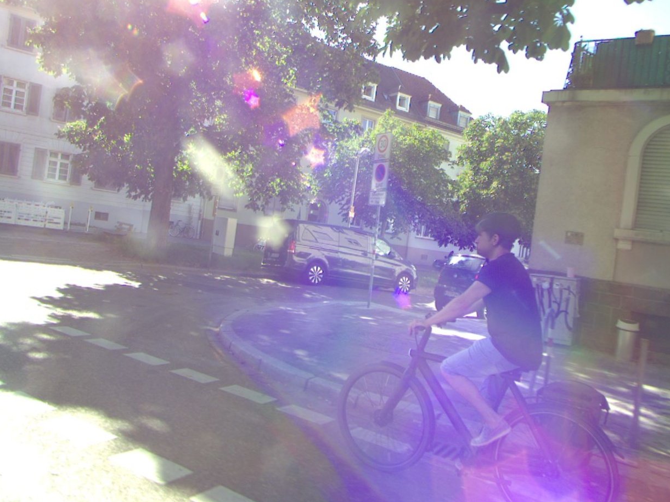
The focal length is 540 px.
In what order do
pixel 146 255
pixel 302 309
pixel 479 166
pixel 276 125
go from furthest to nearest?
pixel 479 166 > pixel 276 125 > pixel 146 255 > pixel 302 309

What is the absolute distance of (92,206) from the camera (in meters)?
31.3

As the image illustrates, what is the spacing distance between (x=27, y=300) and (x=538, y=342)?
7.61 m

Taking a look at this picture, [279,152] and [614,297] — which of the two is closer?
[614,297]

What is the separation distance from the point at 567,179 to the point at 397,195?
17984 mm

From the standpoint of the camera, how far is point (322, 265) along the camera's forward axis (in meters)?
16.4

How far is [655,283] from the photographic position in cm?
845

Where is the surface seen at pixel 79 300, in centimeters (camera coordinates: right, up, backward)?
(-413, -76, -875)

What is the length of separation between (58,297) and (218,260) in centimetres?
923

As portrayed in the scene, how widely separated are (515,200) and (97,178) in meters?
19.9

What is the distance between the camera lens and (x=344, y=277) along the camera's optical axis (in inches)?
655

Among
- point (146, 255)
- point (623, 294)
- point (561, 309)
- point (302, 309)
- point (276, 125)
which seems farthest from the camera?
point (276, 125)

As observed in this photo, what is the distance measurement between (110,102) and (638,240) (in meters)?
12.9

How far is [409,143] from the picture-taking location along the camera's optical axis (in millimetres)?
22095

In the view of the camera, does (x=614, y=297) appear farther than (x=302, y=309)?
No

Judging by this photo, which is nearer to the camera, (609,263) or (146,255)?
(609,263)

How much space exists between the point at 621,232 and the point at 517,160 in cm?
1998

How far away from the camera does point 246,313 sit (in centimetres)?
962

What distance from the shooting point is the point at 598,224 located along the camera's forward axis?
348 inches

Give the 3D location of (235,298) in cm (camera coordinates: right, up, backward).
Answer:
(-207, -94, -1128)

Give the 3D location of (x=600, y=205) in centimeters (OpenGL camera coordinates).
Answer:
(433, 72, -883)

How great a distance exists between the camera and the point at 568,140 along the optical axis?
9114mm

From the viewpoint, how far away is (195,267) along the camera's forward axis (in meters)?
16.4
